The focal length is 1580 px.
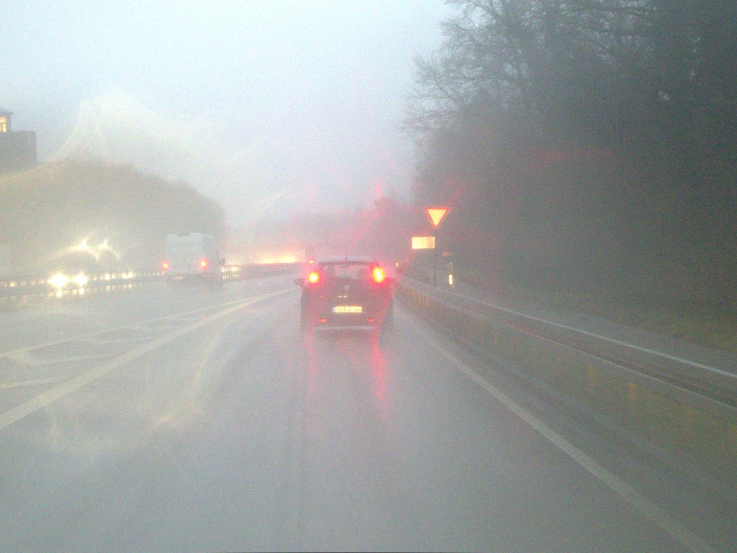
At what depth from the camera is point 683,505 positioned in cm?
981

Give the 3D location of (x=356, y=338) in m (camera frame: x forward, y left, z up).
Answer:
(27.06, 0.20, -1.05)

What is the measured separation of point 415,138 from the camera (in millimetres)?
48095

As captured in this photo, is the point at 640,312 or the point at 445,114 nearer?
the point at 640,312

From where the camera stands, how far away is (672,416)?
1441 centimetres

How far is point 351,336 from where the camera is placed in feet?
88.8

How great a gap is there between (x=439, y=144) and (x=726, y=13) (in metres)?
12.7

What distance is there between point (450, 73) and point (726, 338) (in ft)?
69.4

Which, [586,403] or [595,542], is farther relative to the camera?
[586,403]

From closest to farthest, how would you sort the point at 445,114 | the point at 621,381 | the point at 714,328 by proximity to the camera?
the point at 621,381, the point at 714,328, the point at 445,114

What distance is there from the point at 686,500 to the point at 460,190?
3847 cm

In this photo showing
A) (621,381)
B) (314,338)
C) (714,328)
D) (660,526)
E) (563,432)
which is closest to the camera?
(660,526)

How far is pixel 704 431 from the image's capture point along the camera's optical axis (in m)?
11.2

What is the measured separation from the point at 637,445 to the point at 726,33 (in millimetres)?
25975

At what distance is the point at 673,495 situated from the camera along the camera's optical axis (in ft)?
34.8

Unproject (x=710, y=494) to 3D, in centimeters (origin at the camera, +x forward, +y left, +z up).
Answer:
(999, -215, -136)

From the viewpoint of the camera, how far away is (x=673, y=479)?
35.8 feet

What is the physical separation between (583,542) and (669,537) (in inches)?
19.5

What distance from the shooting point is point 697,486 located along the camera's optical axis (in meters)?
10.5

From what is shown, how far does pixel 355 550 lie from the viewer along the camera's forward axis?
832 cm

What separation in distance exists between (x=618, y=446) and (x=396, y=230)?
1399 inches

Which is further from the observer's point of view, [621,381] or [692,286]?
[692,286]

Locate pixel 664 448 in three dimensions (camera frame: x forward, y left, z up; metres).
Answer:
(11.85, -2.21, -1.28)
